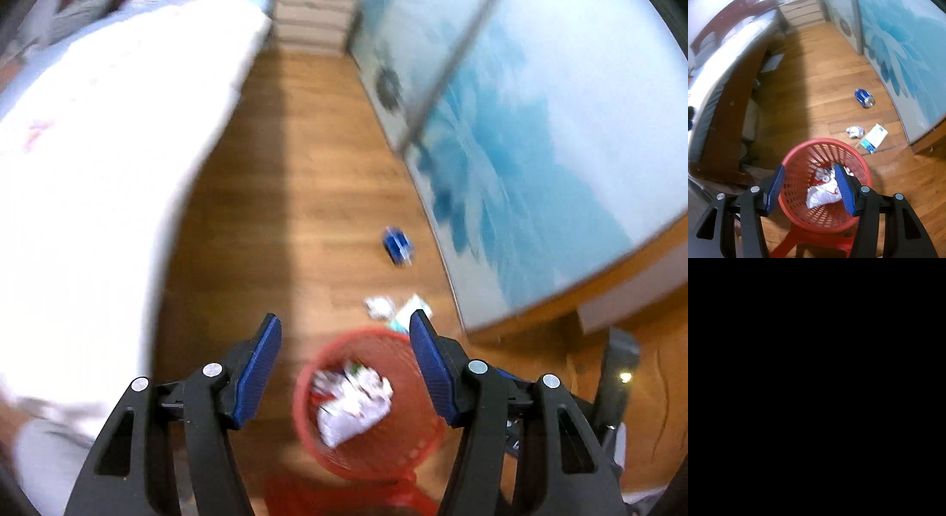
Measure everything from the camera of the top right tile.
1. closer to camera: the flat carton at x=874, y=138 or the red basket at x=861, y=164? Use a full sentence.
Comparing the flat carton at x=874, y=138 and the red basket at x=861, y=164, the smaller distance from the camera belongs to the red basket.
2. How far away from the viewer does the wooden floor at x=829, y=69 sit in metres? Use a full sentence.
From where the picture was taken, the wooden floor at x=829, y=69 is about 0.803 metres away.
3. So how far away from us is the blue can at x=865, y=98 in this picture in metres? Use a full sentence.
The depth of the blue can at x=865, y=98 is 0.591 metres.
